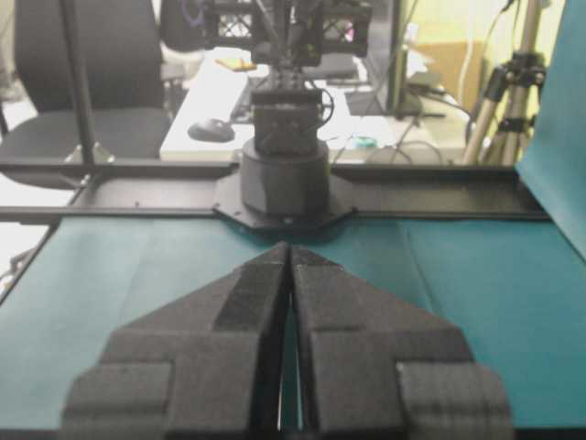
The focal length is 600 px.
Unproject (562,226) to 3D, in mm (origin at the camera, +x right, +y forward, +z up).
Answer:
(370, 805, 2)

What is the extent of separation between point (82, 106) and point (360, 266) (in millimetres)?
503

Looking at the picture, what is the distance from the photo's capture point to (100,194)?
2.947 ft

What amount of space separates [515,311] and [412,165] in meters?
0.378

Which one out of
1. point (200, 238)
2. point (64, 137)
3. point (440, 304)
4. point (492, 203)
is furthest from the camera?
point (64, 137)

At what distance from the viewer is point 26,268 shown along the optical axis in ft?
2.324

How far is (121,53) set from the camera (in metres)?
1.702

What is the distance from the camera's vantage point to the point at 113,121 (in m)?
1.665

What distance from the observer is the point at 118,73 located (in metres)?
1.726

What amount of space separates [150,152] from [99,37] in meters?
0.452

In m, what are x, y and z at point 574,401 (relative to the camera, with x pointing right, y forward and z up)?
(0.257, 0.534, -0.156)

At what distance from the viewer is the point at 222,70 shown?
5.777ft

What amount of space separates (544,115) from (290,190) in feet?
1.309

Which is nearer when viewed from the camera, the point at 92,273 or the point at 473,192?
the point at 92,273

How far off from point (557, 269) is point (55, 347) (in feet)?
1.913

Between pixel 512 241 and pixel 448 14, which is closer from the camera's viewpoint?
pixel 512 241

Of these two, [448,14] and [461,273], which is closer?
[461,273]

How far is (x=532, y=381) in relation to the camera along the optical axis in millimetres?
556

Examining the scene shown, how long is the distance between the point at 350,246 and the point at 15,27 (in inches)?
52.45

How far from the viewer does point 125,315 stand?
0.631 metres

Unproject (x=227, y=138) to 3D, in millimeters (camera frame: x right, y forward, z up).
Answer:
(-132, 1270, 192)

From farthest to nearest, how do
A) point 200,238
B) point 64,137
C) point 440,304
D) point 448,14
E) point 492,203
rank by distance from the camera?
point 448,14, point 64,137, point 492,203, point 200,238, point 440,304

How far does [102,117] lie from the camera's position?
66.47 inches
